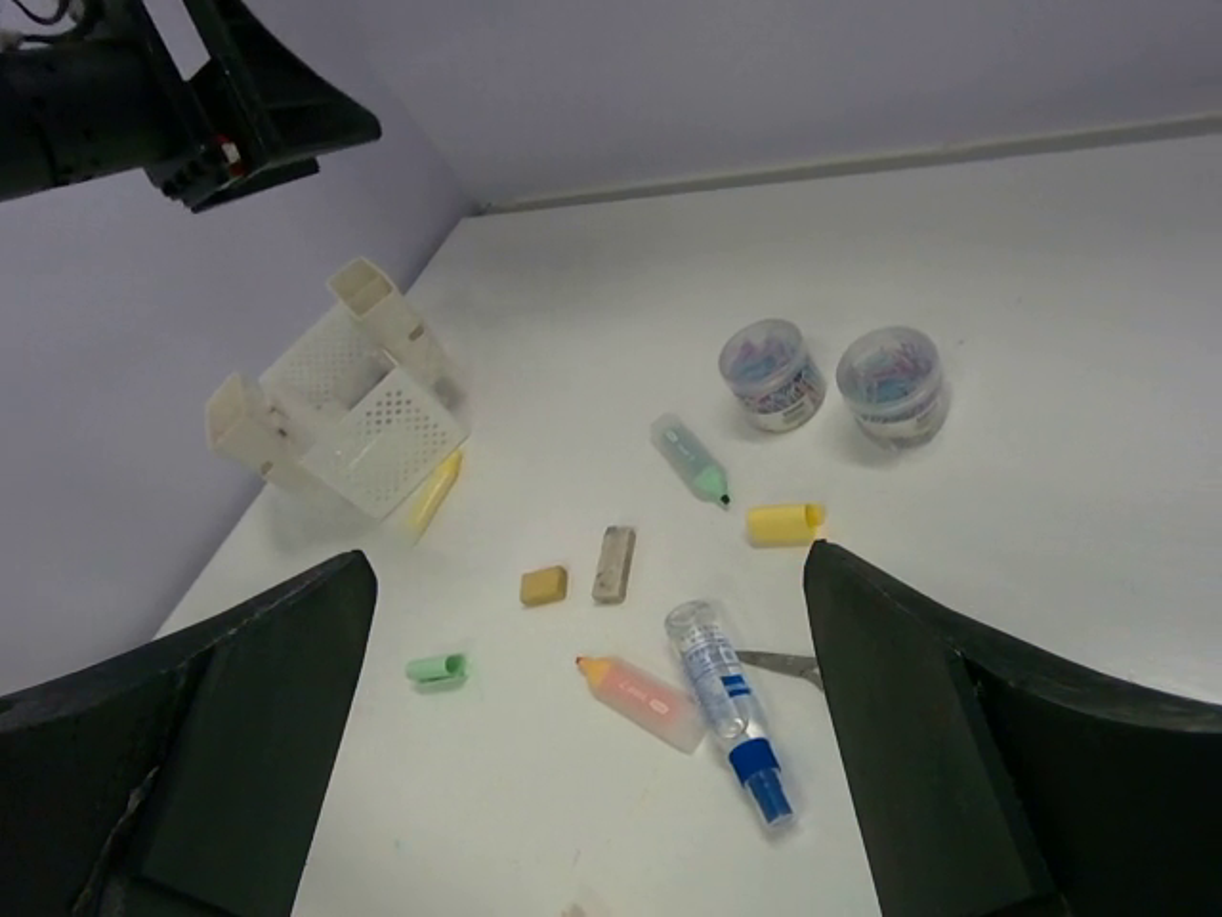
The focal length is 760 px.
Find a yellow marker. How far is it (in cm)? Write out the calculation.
Position in the image: (774, 526)
Endpoints: (747, 525), (820, 525)
Apparent span = 820 - 747 = 73 px
Real span: about 4.4 cm
Distance = focal length * real span / apparent span = 760 * 4.4 / 73 = 45.8 cm
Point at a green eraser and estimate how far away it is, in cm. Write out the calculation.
Position in the image: (430, 669)
Endpoints: (405, 673), (464, 665)
Apparent span = sqrt((464 - 405)^2 + (673 - 665)^2) = 60 px
Real span: about 4.4 cm
Distance = focal length * real span / apparent span = 760 * 4.4 / 60 = 55.7 cm
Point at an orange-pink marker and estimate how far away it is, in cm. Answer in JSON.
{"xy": [659, 707], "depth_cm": 43.9}
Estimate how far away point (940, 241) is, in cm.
54.8
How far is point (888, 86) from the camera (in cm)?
61.3
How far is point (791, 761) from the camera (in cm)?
39.2
